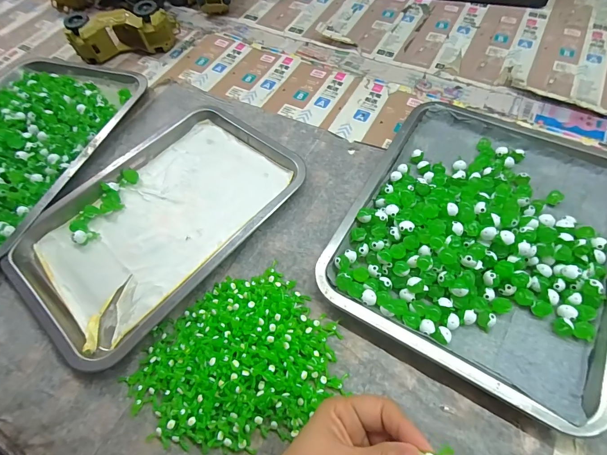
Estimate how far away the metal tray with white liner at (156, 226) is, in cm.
38.5
